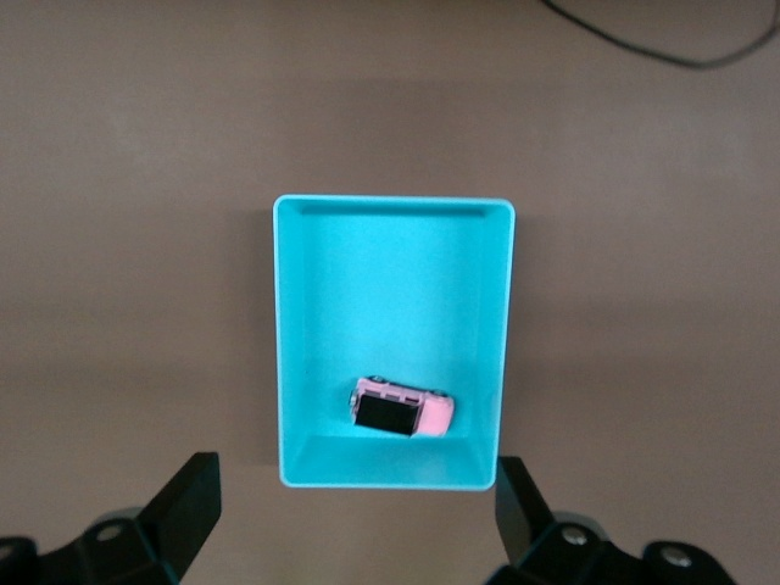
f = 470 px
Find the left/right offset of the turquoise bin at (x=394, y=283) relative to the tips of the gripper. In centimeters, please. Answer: Right 1.6 centimeters.
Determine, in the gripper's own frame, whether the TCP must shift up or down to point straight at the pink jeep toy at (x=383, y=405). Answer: Down.
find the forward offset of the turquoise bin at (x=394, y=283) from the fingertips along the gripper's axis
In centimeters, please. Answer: Roughly 41.9 centimeters.
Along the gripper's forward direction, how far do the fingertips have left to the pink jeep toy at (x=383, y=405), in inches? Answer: Roughly 15.1 inches.
